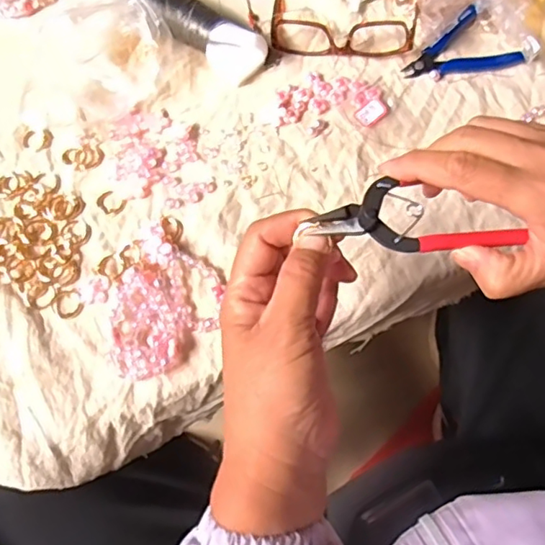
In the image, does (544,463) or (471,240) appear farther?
(544,463)

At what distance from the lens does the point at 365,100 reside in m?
0.488

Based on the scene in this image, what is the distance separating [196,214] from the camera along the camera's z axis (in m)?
0.465

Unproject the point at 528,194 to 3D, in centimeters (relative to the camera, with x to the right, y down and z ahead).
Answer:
(12.8, -3.9, 27.1)

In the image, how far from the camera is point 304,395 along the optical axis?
0.272 metres

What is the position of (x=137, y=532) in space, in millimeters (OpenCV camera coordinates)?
(-104, 201, 468)

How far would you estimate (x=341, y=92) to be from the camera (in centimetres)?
49.2

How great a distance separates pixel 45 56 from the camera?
0.472 m

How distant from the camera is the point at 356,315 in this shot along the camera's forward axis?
1.427 ft

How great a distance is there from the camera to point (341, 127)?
48.5cm

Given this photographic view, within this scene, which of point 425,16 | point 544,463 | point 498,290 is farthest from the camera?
point 425,16

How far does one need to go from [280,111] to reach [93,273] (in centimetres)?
20.7

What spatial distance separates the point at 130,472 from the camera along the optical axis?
477mm

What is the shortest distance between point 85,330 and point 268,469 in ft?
0.732

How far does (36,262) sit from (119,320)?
0.276 ft

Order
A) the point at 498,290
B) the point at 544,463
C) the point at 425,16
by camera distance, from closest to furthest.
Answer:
the point at 498,290 → the point at 544,463 → the point at 425,16

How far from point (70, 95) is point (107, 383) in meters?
0.246

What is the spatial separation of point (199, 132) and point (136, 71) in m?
0.081

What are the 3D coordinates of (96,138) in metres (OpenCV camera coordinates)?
(-0.151, -0.117, 0.488)

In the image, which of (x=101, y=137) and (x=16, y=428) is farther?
(x=101, y=137)

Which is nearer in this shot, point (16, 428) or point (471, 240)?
point (471, 240)

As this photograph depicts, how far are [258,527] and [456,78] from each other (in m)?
0.412

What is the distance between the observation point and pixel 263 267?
0.304m
